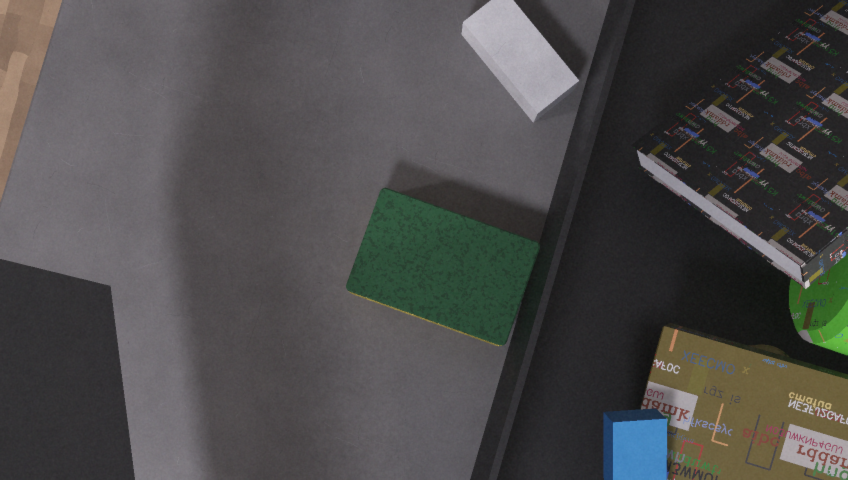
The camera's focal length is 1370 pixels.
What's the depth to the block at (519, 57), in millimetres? 919mm
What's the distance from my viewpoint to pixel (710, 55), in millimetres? 951mm
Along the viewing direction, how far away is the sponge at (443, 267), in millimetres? 900mm
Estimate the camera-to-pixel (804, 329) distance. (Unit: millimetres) 827mm
